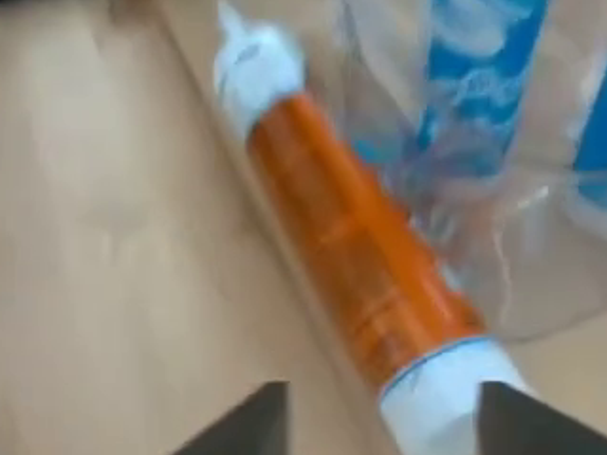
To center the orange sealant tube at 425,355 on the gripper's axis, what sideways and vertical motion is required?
2.0 cm right, then 3.1 cm down
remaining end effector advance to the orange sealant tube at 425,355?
Approx. 8.6 cm
